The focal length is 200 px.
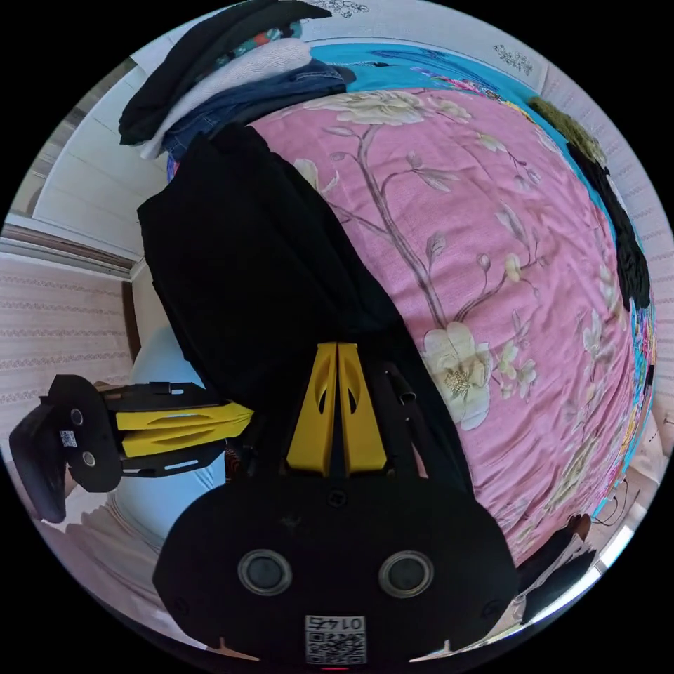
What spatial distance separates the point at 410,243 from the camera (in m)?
0.150

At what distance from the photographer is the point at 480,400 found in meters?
0.152

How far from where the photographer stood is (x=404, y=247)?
0.151 m

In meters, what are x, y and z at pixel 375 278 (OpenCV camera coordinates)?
(0.031, -0.054, 0.156)

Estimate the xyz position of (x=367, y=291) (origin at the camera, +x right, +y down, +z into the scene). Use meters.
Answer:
(0.023, -0.042, 0.154)

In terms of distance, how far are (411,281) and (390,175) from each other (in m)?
0.115

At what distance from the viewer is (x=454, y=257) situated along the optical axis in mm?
148

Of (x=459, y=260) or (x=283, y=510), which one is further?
(x=459, y=260)

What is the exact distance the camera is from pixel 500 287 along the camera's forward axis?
14.5 cm

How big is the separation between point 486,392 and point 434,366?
0.206 ft

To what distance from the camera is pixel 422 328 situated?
0.155 m

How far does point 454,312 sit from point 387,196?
0.397 ft

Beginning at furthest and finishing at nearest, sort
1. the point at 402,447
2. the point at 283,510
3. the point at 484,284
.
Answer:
1. the point at 484,284
2. the point at 402,447
3. the point at 283,510

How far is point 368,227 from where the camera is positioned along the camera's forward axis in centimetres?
15.2

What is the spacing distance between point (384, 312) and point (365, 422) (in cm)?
10.2

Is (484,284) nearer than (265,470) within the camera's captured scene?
No

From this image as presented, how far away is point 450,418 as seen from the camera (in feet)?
0.503

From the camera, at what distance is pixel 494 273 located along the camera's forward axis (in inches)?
5.70

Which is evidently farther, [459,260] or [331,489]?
[459,260]

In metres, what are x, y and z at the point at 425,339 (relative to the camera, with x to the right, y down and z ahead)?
(0.073, -0.004, 0.156)

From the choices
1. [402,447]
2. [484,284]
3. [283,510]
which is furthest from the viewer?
[484,284]

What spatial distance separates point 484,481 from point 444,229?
10.89 inches

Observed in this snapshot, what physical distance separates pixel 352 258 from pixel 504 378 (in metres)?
0.183
